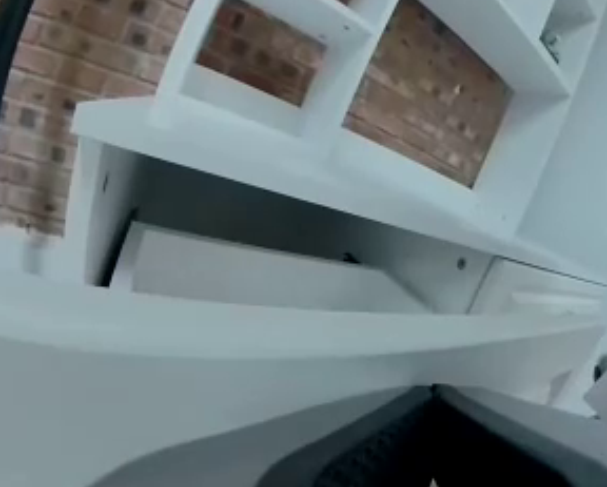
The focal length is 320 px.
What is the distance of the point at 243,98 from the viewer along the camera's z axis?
2.347ft

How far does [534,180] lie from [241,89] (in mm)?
901

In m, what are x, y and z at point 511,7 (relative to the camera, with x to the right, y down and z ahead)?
(0.551, -0.721, 0.669)

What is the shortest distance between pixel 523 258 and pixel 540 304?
15.2cm

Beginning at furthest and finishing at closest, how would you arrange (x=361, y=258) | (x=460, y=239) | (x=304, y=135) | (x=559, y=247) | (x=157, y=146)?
(x=559, y=247)
(x=304, y=135)
(x=361, y=258)
(x=460, y=239)
(x=157, y=146)

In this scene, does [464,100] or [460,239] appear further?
[464,100]

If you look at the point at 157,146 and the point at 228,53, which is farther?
the point at 228,53

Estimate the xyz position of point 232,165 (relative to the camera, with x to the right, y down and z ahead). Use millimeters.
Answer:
(-42, -44, 193)

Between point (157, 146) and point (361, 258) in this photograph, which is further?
point (361, 258)

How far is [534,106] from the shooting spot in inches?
33.61

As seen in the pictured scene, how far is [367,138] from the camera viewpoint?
0.935 meters

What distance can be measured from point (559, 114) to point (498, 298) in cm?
85.8

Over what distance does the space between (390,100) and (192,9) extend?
648mm

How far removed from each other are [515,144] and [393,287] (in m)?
0.849

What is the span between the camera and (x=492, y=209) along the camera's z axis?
0.976 meters

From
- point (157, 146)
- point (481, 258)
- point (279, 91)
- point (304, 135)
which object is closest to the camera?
point (157, 146)

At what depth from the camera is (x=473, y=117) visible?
101.5 cm

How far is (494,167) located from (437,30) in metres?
0.524

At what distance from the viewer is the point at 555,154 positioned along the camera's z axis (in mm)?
1009

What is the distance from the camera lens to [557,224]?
97.7 cm

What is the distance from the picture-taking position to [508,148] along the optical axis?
0.936 metres

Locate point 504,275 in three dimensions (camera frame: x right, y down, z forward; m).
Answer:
(0.245, 0.043, 0.342)

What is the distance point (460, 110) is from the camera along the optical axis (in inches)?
38.86
